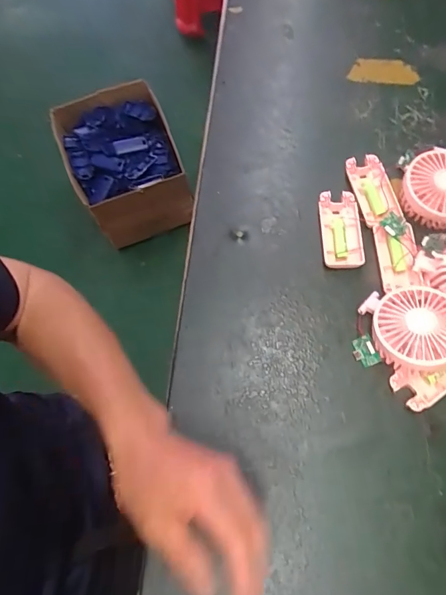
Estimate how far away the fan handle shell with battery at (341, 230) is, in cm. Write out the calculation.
Endpoints: (343, 191), (351, 268)
True span ≈ 9.0 cm
Span in the image = sqrt((351 - 343)^2 + (268 - 191)^2) = 77 px
Focal length ≈ 410 px
Depth = focal length * true span / span in the image = 410 * 9.0 / 77 = 47.9 cm
